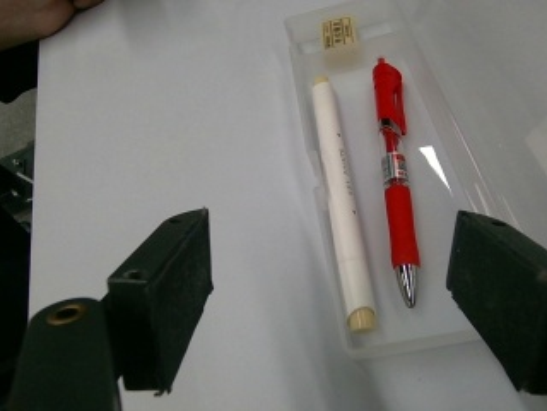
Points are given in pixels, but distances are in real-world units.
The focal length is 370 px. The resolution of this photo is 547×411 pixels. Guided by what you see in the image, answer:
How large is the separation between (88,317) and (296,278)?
0.377ft

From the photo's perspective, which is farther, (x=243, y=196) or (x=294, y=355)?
(x=243, y=196)

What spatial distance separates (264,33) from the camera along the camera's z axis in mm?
276

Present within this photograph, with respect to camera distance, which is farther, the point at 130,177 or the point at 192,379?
the point at 130,177

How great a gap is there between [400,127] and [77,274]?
0.189m

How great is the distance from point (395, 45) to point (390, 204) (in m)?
0.125

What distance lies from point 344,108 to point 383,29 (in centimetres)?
7.5

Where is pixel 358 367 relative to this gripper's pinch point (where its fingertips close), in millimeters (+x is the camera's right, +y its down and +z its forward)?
(19, 58, 34)

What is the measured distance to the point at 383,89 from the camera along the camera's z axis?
20.1 centimetres

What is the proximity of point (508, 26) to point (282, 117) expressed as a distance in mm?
149

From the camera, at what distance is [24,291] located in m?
0.338

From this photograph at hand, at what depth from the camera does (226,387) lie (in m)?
0.155

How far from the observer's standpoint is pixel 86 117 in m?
0.277

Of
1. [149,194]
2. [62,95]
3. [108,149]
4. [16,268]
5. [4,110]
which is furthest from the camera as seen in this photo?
[4,110]

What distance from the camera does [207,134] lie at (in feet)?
0.772

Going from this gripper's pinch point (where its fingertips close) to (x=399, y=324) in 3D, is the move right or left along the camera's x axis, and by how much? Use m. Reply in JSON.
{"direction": "right", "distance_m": 0.036}

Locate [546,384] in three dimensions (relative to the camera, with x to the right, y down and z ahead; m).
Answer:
(0.052, 0.034, 0.068)

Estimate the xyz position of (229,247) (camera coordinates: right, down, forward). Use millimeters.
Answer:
(-22, 21, 189)

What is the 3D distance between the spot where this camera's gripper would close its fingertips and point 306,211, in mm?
76

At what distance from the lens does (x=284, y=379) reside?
0.493 ft

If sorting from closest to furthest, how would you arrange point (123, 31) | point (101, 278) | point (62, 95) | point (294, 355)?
point (294, 355)
point (101, 278)
point (62, 95)
point (123, 31)

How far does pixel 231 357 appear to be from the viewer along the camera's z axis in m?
0.161

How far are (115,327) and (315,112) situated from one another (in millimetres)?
169

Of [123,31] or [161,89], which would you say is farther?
[123,31]

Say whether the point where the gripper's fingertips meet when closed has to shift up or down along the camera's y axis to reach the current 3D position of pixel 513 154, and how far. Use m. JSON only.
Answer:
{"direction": "up", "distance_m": 0.031}

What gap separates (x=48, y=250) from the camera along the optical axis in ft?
0.720

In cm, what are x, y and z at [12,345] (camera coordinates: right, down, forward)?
(-20.6, 11.0, 30.3)
